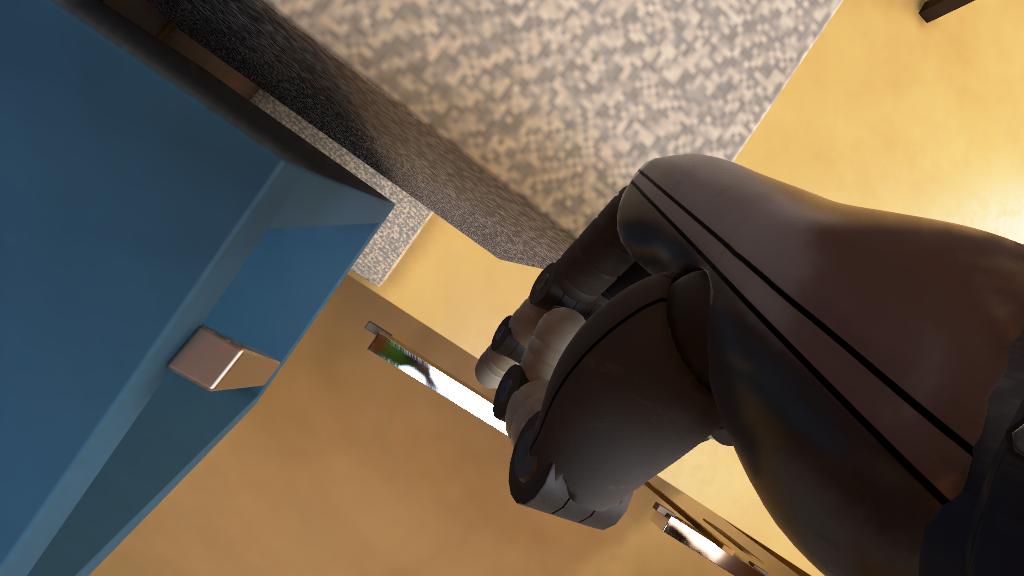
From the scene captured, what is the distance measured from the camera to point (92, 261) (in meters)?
0.150

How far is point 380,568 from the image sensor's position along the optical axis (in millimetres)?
1724

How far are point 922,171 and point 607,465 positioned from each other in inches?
64.29

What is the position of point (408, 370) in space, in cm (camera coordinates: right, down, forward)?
(-22.6, 18.0, 99.5)

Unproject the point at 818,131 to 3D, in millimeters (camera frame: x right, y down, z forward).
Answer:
(774, -395, 1150)

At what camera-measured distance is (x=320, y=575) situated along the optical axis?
1.672 metres

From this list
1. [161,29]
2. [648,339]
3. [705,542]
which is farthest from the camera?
[705,542]

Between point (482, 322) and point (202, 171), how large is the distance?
31.85 inches

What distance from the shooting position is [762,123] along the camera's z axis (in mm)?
1109

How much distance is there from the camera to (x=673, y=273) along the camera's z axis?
8.3 cm

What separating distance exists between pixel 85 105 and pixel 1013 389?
0.215 m

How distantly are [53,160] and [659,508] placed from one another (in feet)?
4.311

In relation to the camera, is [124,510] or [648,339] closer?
[648,339]

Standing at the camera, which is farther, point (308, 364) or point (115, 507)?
point (308, 364)

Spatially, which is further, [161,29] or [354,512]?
[354,512]

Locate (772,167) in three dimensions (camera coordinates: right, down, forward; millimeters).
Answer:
(640, -296, 1119)

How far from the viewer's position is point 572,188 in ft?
0.599

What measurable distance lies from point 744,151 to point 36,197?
1.227 metres

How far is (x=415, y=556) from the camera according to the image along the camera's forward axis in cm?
175.5

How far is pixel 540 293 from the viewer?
14.5 cm

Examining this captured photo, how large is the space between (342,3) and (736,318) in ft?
0.553

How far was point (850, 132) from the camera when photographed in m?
1.175

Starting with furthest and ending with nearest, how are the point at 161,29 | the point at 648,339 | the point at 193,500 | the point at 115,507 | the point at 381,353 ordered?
the point at 193,500
the point at 381,353
the point at 161,29
the point at 115,507
the point at 648,339
